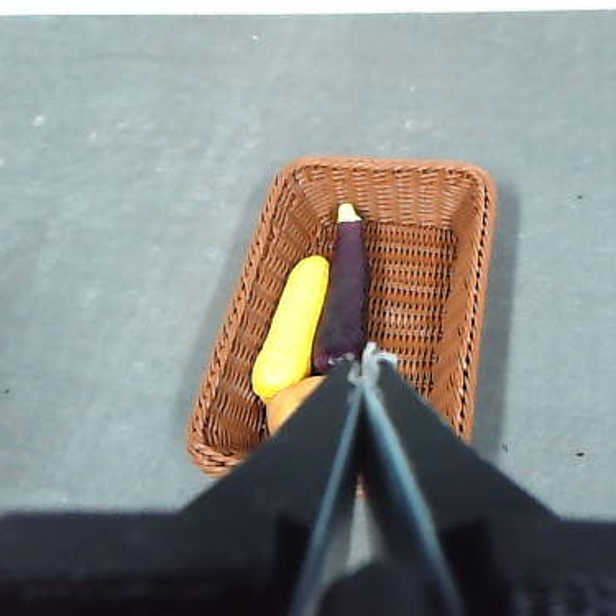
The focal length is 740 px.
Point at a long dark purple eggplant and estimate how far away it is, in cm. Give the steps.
Location: (344, 289)
Opposite edges: (329, 288), (368, 294)
Span in pixels = sqrt((368 - 329)^2 + (294 - 288)^2) = 39 px
Real span ≈ 3.1 cm
Depth = focal length * real span / span in pixels = 740 * 3.1 / 39 = 58.8 cm
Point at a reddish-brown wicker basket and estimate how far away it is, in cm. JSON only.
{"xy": [465, 240], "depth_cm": 60.9}
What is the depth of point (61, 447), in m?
0.577
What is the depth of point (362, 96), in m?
0.783
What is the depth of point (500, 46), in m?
0.807
